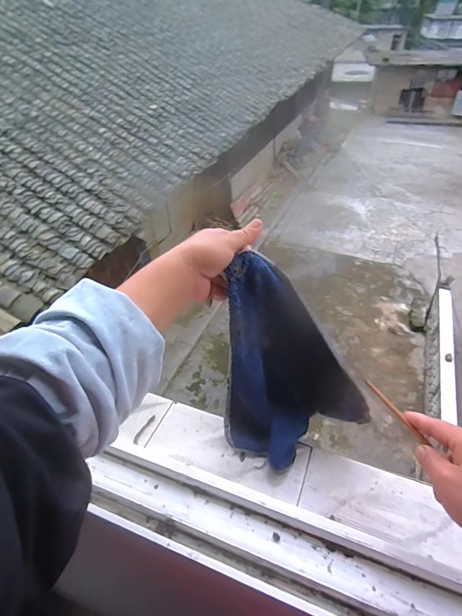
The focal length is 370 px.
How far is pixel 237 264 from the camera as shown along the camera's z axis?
1.386ft

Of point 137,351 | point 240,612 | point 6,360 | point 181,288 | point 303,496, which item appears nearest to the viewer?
point 6,360

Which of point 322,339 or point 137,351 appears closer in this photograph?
point 137,351

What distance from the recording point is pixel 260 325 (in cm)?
45.5

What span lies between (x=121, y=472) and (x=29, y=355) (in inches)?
9.40

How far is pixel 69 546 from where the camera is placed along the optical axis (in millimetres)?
244

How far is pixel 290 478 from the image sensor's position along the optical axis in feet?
1.468

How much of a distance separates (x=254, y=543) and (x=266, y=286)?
0.268 meters

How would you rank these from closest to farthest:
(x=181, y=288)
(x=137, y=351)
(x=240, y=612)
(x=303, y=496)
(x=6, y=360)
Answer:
(x=6, y=360)
(x=137, y=351)
(x=181, y=288)
(x=303, y=496)
(x=240, y=612)

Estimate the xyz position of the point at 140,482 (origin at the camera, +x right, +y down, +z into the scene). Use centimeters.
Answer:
(-10.3, 19.9, 42.7)

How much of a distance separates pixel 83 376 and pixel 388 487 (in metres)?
0.371

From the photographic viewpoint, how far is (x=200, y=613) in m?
1.148

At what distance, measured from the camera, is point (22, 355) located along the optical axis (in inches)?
10.10

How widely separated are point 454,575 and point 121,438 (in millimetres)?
378

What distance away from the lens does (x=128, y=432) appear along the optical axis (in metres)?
0.488

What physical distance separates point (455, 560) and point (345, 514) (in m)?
0.111

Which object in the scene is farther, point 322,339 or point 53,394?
point 322,339

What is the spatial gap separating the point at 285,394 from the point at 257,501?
0.123 metres

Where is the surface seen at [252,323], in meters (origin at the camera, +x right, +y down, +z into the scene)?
(0.026, 0.018, 0.448)

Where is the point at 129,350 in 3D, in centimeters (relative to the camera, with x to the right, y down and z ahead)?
(-8.3, 3.5, 30.6)

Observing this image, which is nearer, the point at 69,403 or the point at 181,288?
the point at 69,403

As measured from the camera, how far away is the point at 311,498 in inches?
16.80

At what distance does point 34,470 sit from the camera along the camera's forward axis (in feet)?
0.733
